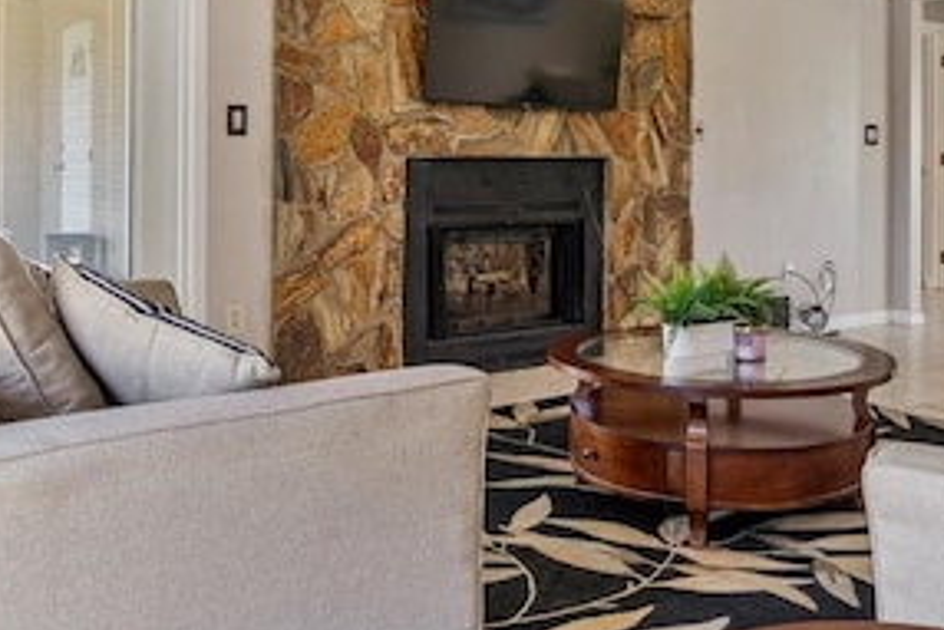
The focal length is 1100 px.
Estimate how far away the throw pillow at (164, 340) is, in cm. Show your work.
Edge pixels: (49, 270), (278, 382)
Real span ≈ 40.5 cm
Span in pixels = √((278 − 49)² + (382 − 270)²) = 255 px
Depth = focal length × real span / span in pixels = 1100 × 40.5 / 255 = 174.7 cm
